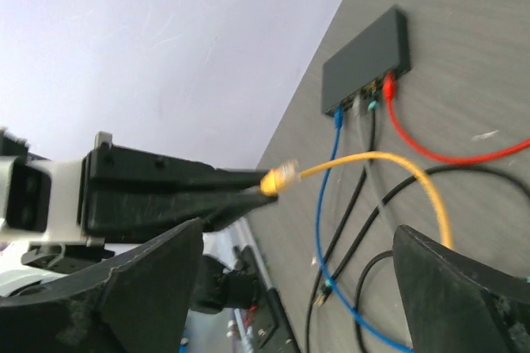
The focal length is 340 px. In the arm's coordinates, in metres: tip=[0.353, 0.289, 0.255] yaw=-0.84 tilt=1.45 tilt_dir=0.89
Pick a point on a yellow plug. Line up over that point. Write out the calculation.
Yellow plug: pixel (281, 176)
Spot straight below the gripper: (528, 294)
Error right in the picture ≈ -0.050 m
Error up in the picture ≈ 0.058 m
Picture right, in the arm's axes = (cos(yaw), sin(yaw)) = (cos(-0.84), sin(-0.84)) = (0.667, -0.745)
Picture up, in the arm's axes = (-sin(yaw), cos(yaw)) = (0.745, 0.667)
Move = error right × picture right + error up × picture up = -0.050 × (0.667, -0.745) + 0.058 × (0.745, 0.667) = (0.010, 0.076) m
Target = tip + move = (0.353, 0.289) + (0.010, 0.076) = (0.363, 0.365) m
Length of the move = √(0.010² + 0.076²) = 0.077 m
Lined up before the move (within 0.02 m)? 0.077 ≥ 0.02, so no
